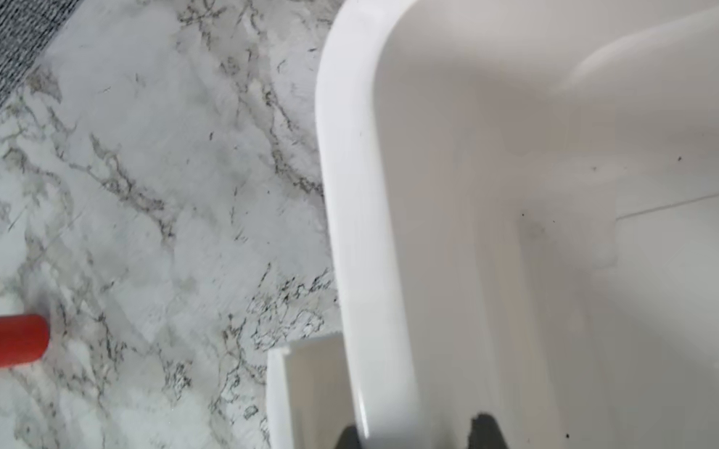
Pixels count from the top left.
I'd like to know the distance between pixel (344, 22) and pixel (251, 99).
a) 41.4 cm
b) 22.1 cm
b) 22.1 cm
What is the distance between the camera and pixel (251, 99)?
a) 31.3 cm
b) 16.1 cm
a) 31.3 cm
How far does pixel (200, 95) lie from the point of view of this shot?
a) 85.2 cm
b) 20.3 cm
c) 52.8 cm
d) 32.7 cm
d) 32.7 cm
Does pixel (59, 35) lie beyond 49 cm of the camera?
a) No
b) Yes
a) No
